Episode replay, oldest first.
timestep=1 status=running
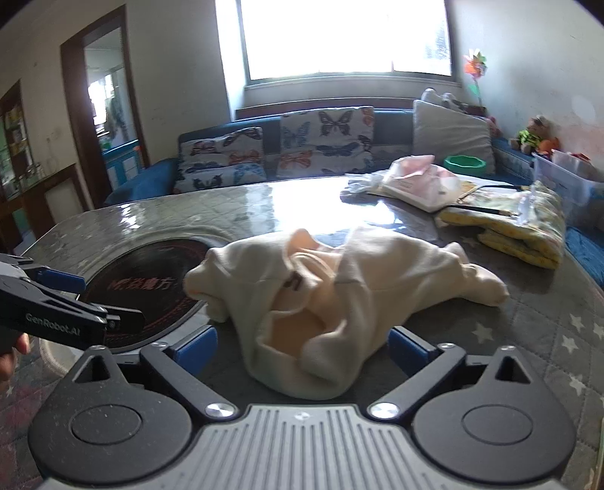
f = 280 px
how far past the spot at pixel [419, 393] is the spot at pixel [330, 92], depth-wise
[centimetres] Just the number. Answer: 213.2
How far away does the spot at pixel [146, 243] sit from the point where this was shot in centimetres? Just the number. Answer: 42.7
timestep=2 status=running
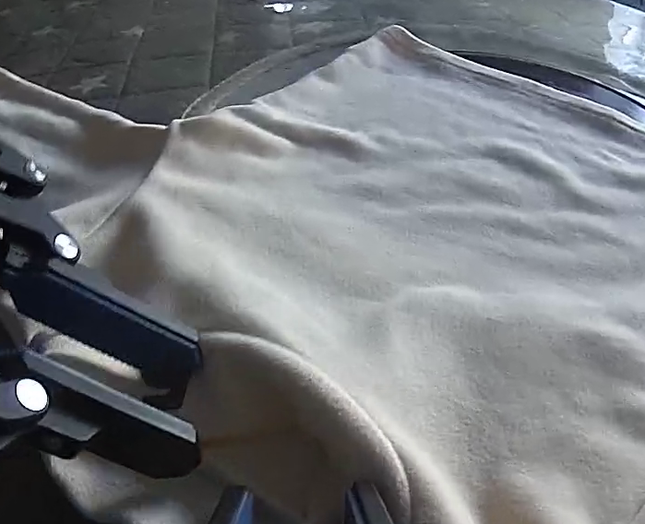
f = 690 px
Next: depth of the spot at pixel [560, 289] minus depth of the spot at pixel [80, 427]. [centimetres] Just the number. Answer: 10.3
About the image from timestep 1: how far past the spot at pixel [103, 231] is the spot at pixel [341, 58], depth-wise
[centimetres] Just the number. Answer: 166.4
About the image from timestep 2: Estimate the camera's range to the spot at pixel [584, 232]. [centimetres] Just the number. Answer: 28.0
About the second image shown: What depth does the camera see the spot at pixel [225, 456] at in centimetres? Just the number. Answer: 17.5
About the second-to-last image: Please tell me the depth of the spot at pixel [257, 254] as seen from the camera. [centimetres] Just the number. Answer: 22.2
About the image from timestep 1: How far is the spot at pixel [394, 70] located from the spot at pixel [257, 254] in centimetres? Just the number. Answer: 284.4
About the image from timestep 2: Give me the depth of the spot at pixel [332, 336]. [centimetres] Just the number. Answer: 22.0
